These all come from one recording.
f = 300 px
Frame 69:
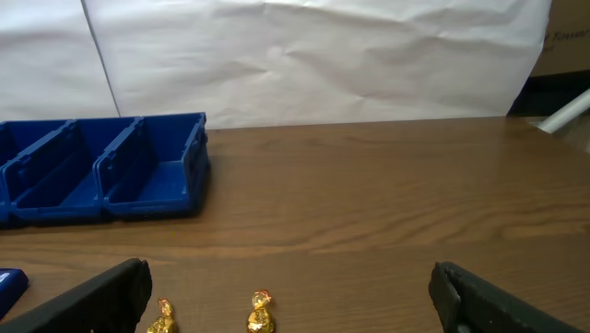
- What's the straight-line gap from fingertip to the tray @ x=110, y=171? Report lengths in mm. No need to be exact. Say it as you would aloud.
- Three hundred thirty-six millimetres.
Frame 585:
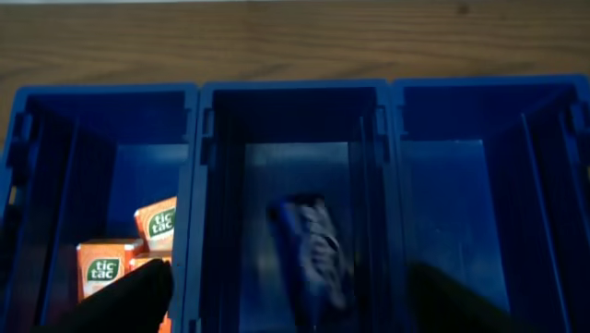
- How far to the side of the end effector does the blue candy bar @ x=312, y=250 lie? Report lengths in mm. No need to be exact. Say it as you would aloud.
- Ten millimetres right.
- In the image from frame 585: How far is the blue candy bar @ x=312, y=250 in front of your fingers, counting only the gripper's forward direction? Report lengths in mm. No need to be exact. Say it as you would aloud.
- Fifty-seven millimetres.
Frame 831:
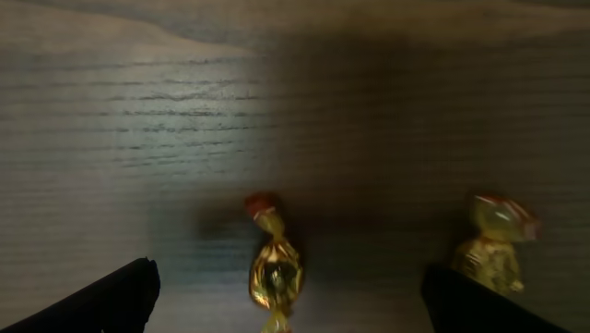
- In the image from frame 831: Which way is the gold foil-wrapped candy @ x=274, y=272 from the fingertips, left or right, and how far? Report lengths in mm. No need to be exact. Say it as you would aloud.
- Seven millimetres left.
